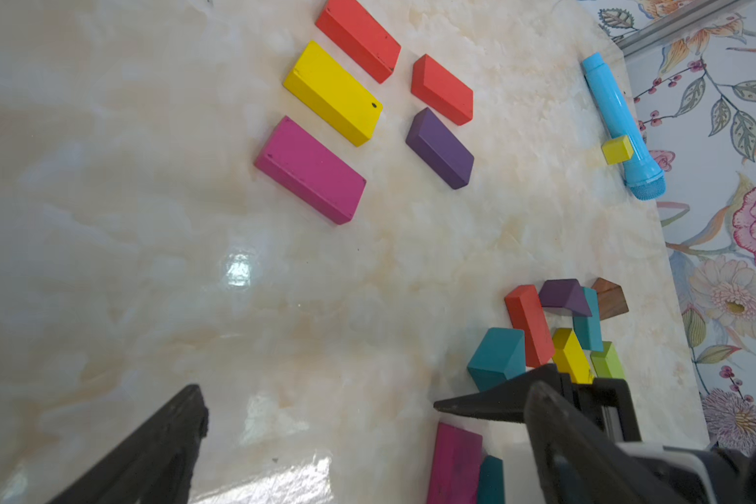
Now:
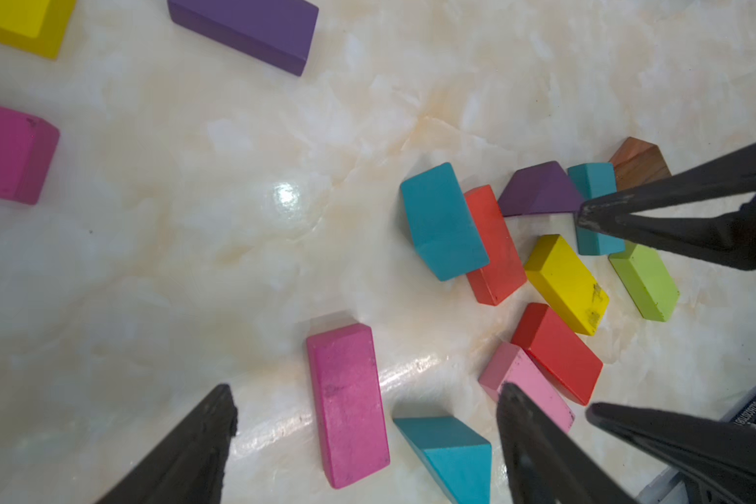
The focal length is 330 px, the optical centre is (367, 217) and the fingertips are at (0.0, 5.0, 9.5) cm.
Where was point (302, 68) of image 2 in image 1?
[460, 187]
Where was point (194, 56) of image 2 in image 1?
[411, 163]
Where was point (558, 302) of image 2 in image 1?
[571, 375]
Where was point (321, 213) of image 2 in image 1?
[457, 275]
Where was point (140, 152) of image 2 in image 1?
[384, 210]
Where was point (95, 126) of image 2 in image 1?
[368, 189]
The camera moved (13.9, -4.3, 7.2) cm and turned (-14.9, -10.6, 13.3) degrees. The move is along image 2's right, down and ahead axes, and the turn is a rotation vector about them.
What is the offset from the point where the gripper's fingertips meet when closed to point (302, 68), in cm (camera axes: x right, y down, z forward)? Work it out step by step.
Same point in image 1: (460, 187)
Lens distortion: small
With the camera's turn undone = (460, 187) rotated by (14.9, 10.6, -13.3) degrees = (518, 59)
Disparity in x = 518 - 302 = 216 px
Pixels from centre = 518 - 367 = 151 px
Depth = (focal length * move right - pixels from centre * move ahead) / disparity = (330 * 13.9 - 151 * 7.2) / 216 = (4587 - 1087.2) / 216 = 3499.8 / 216 = 16.2 cm
Right of the camera: about -3.2 cm
Down from the camera: about -6.9 cm
From the fingertips = (right, down, depth) - fingertips = (-3.2, -6.9, 16.2) - (0.0, 5.0, 9.5) = (-3.2, -11.9, 6.7) cm
Between the fingers? no
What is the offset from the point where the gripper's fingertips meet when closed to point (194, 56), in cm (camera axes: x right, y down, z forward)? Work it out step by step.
Same point in image 1: (411, 163)
Lens distortion: small
With the camera's turn undone = (411, 163) rotated by (14.9, 10.6, -13.3) degrees = (456, 47)
Disparity in x = 456 - 194 = 262 px
Pixels from centre = 456 - 367 = 89 px
Depth = (focal length * move right - pixels from centre * move ahead) / disparity = (330 * 13.9 - 89 * 7.2) / 262 = (4587 - 640.8) / 262 = 3946.2 / 262 = 15.1 cm
Right of the camera: about -7.9 cm
Down from the camera: about -6.9 cm
From the fingertips = (right, down, depth) - fingertips = (-7.9, -6.9, 15.1) - (0.0, 5.0, 9.5) = (-7.9, -11.9, 5.6) cm
Between the fingers? no
